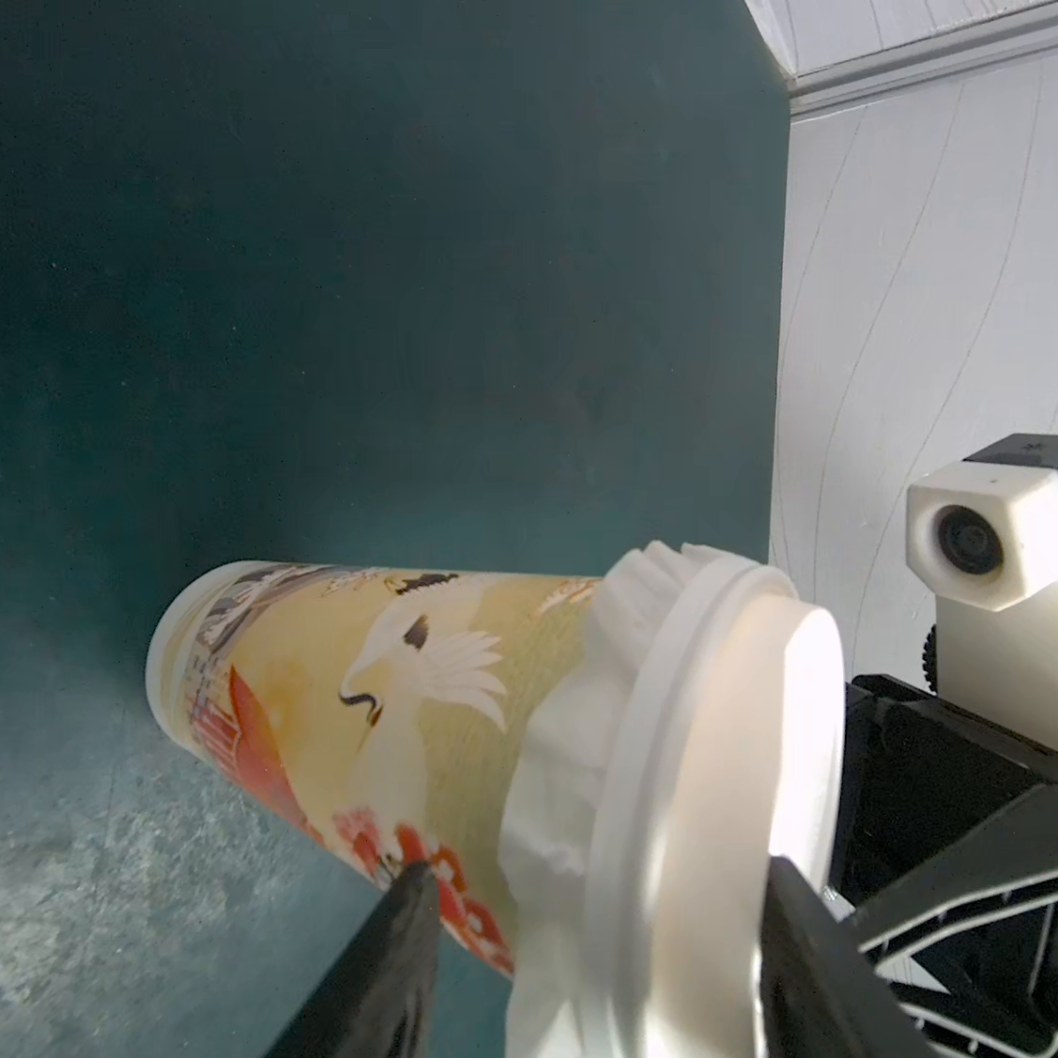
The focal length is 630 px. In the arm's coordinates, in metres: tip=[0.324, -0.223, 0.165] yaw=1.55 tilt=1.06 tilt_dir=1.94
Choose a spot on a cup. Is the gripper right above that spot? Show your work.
Cup: pixel (356, 686)
Spot straight below the gripper: (314, 789)
Error right in the image ≈ 0.002 m
Error up in the image ≈ 0.022 m
Image right, in the arm's axes = (cos(yaw), sin(yaw)) = (cos(1.55), sin(1.55)) = (0.021, 1.000)
Image up, in the arm's axes = (-sin(yaw), cos(yaw)) = (-1.000, 0.021)
Move = error right × image right + error up × image up = 0.002 × (0.021, 1.000) + 0.022 × (-1.000, 0.021) = (-0.022, 0.002) m
New position = tip + move = (0.324, -0.223) + (-0.022, 0.002) = (0.302, -0.221) m
Length of the move = √((-0.022)² + 0.002²) = 0.022 m
Lined up (within 0.02 m)? 0.022 ≥ 0.02, so no
